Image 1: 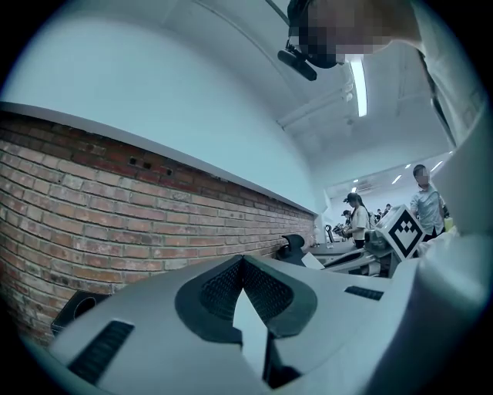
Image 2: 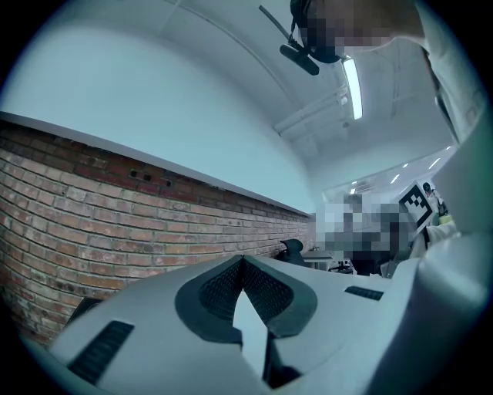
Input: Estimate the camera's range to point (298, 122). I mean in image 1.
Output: 1.82 meters
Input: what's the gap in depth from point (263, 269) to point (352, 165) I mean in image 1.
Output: 2.36 meters
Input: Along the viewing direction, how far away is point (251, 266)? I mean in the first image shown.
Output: 0.09 meters
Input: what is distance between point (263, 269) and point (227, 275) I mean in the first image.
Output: 0.03 meters
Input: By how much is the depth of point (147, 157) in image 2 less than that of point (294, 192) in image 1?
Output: 1.11 meters
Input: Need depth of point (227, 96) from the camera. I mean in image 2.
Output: 1.09 meters
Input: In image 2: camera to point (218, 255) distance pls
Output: 0.71 meters
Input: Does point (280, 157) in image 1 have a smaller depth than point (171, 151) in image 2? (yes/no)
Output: No
